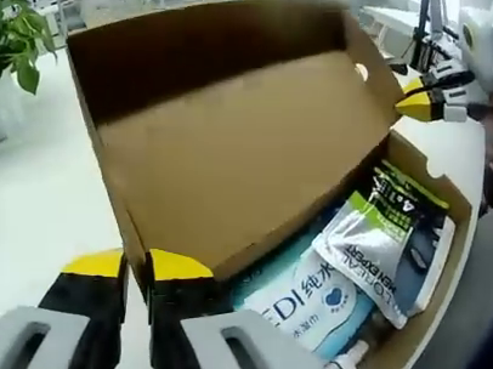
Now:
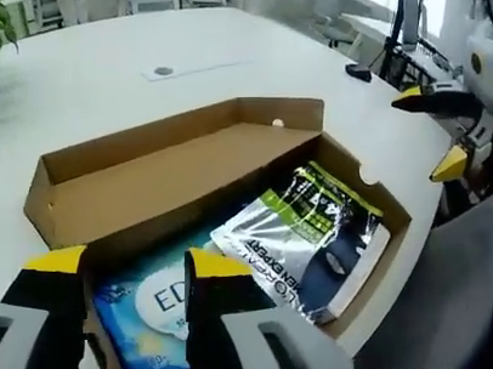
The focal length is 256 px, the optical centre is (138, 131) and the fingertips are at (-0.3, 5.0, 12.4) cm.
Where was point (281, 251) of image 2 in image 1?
[375, 253]
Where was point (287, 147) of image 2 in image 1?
[368, 148]
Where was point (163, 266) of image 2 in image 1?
[270, 279]
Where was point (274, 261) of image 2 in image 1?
[370, 263]
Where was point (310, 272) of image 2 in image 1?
[400, 270]
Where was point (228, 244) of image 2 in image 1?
[328, 251]
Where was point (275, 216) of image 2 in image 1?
[363, 218]
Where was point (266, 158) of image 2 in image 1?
[354, 162]
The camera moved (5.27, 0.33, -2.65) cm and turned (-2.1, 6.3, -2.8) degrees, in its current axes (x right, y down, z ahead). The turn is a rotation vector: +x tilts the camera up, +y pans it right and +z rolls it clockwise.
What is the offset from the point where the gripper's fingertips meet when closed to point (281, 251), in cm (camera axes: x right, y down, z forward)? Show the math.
Match in image 1: (375, 253)
Lens distortion: too large to triangulate
Depth by eye ≈ 16.7 cm
Right of the camera ≈ 11.5 cm
Down from the camera ≈ 9.7 cm
Offset = (right, down, depth) − fingertips = (11.5, 9.7, 16.7) − (-0.3, 5.0, 12.4) = (11.8, 4.7, 4.3) cm
If I closed now, would that point be between the fingertips? no
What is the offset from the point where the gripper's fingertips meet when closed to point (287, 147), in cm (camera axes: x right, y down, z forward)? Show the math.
Match in image 1: (368, 148)
Lens distortion: too large to triangulate
Depth by eye ≈ 22.6 cm
Right of the camera ≈ 14.9 cm
Down from the camera ≈ 1.6 cm
Offset = (right, down, depth) − fingertips = (14.9, 1.6, 22.6) − (-0.3, 5.0, 12.4) = (15.2, -3.4, 10.2) cm
If I closed now, would that point be between the fingertips? no
